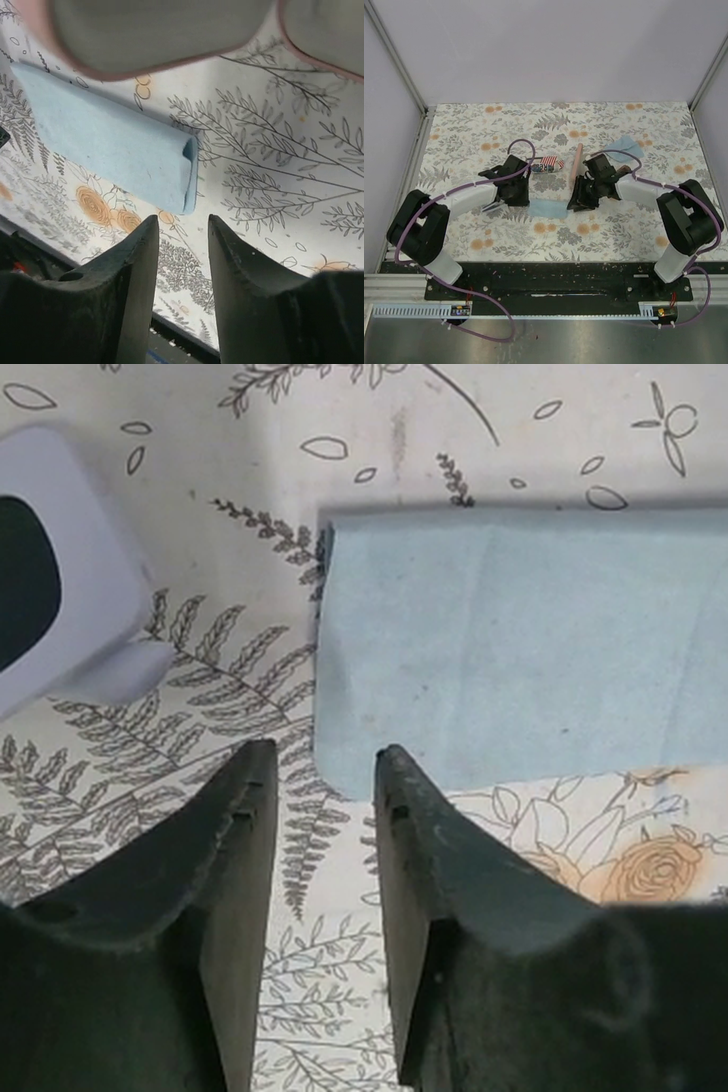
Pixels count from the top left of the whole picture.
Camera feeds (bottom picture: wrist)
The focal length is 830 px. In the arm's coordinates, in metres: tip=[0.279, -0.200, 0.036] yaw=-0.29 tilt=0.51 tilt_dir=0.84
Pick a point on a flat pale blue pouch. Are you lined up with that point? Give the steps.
Flat pale blue pouch: at (608, 649)
Spot straight below the gripper: (295, 699)
Error right in the image ~ 0.071 m
Error up in the image ~ 0.006 m
Image right, in the arm's axes = (cos(yaw), sin(yaw)) = (cos(-0.29), sin(-0.29)) = (0.958, -0.286)
Image up, in the arm's axes = (-sin(yaw), cos(yaw)) = (0.286, 0.958)
Move = error right * image right + error up * image up = 0.071 * (0.958, -0.286) + 0.006 * (0.286, 0.958) = (0.070, -0.015) m
New position = tip + move = (0.279, -0.200) + (0.070, -0.015) = (0.349, -0.215) m
Distance to move = sqrt(0.070**2 + (-0.015)**2) = 0.072 m
Lined up (within 0.02 m)? 0.072 >= 0.02, so no
